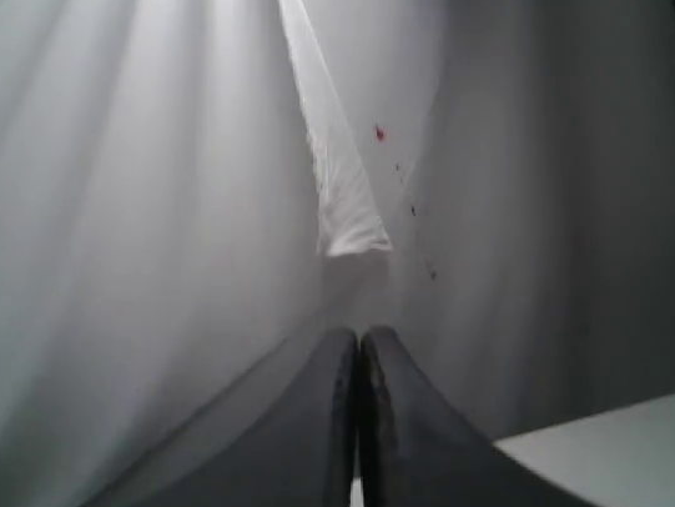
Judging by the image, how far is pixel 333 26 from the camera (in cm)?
88.2

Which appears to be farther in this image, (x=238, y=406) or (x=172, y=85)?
(x=238, y=406)

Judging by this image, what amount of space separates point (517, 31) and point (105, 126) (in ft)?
2.037

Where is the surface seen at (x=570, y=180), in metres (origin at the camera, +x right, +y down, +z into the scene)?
(0.359, -0.112, 0.939)

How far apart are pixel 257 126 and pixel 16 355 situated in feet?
1.644

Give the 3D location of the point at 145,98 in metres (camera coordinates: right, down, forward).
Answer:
(-0.277, -0.224, 0.888)

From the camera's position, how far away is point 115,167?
2.972ft

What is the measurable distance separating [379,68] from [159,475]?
72.4 cm

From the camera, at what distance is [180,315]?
95.4 cm

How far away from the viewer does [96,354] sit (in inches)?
37.79

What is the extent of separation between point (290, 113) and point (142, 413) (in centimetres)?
51.8

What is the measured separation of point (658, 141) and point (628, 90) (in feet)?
0.297

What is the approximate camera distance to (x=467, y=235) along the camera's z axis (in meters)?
0.955

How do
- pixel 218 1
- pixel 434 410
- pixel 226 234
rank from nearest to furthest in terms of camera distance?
pixel 434 410 → pixel 218 1 → pixel 226 234

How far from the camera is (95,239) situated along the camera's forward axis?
3.032 ft

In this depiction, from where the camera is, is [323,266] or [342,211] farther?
[323,266]

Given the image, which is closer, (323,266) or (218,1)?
(218,1)

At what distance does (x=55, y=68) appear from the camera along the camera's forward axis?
34.43 inches

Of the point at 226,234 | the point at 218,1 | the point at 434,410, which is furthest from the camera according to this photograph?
the point at 226,234

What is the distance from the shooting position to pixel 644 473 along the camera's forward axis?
588 millimetres

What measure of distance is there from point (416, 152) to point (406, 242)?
14.0 cm

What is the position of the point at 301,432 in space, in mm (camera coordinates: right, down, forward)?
(-5, 22, 79)

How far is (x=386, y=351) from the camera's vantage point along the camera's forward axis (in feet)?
0.348
